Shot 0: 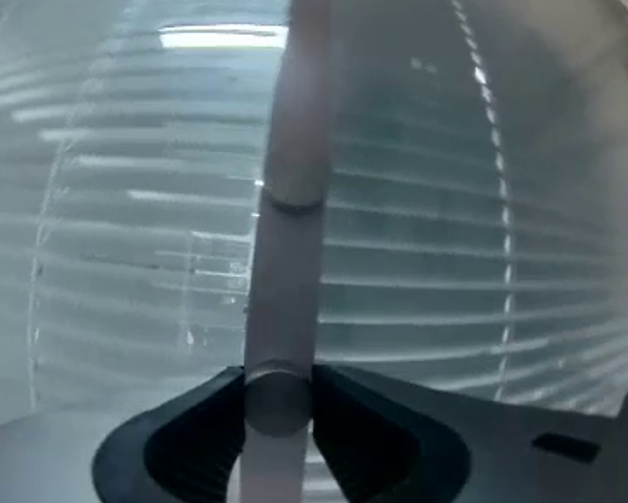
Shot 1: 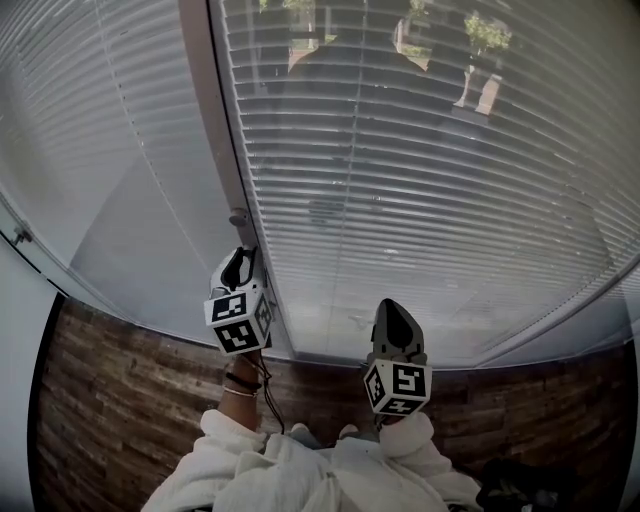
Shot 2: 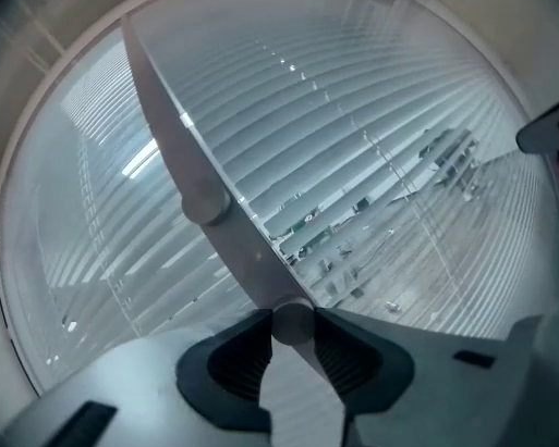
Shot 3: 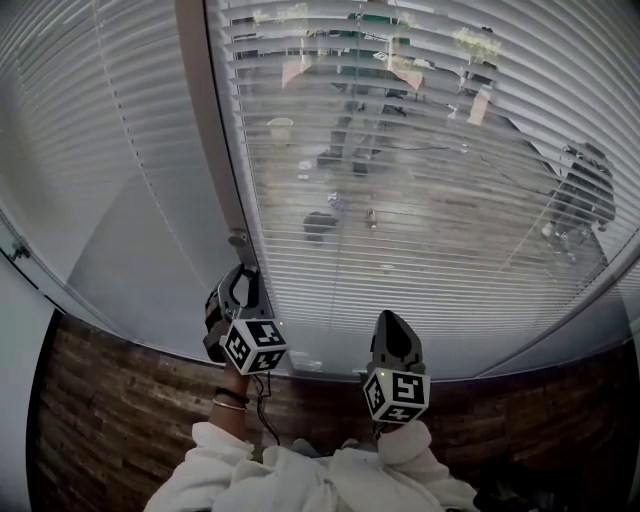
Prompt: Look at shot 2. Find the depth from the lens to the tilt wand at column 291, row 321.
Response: I'd estimate 9.5 cm.

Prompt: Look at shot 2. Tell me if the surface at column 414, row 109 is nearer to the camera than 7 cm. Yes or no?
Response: No.

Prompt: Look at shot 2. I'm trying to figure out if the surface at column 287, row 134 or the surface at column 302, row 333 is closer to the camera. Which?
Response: That's the surface at column 302, row 333.

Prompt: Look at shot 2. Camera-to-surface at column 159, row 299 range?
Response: 14.9 cm or so.

